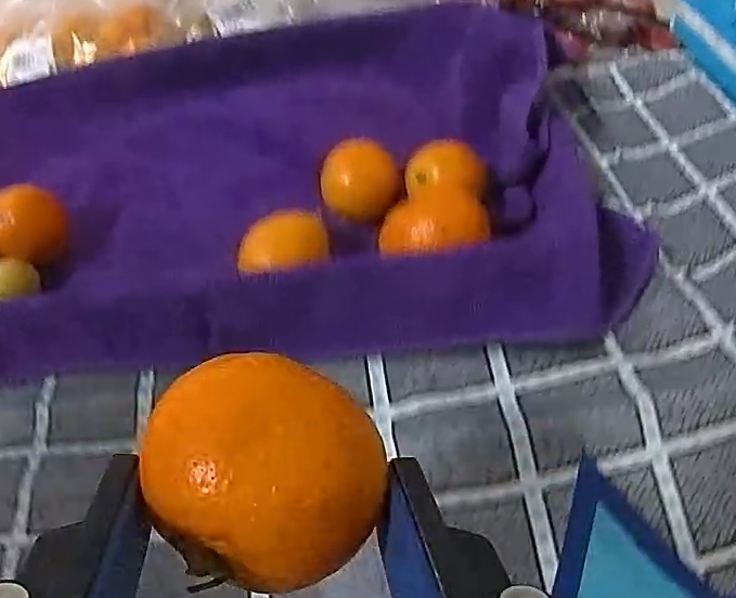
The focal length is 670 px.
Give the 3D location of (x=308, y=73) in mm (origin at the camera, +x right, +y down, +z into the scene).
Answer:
(-31, -128, 363)

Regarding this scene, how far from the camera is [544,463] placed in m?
0.198

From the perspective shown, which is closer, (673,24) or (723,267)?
(723,267)

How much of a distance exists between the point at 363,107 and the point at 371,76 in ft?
0.100

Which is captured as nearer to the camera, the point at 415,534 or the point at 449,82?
the point at 415,534

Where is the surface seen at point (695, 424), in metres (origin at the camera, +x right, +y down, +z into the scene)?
(0.107, 0.039, 0.195)

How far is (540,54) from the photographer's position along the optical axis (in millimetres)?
263

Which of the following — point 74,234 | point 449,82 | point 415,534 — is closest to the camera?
point 415,534

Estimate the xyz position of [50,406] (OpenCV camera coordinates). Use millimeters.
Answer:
(-120, 41, 231)

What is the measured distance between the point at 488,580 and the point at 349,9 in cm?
37.6

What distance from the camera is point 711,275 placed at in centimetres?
24.1

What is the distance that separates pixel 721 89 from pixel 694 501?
9.01 inches

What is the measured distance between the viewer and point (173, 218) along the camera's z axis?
0.297 meters

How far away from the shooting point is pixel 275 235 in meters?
0.239

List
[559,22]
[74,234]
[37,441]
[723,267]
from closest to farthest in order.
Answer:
1. [37,441]
2. [723,267]
3. [74,234]
4. [559,22]

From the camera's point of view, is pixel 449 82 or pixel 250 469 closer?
pixel 250 469

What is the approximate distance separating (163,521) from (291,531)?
22 millimetres

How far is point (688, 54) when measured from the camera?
33.4 centimetres

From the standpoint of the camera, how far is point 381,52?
14.10 inches

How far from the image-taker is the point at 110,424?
22.5cm

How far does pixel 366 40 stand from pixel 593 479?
0.876 feet

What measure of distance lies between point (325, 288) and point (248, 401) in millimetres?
117

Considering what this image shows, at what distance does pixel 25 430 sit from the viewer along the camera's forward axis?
22.5cm
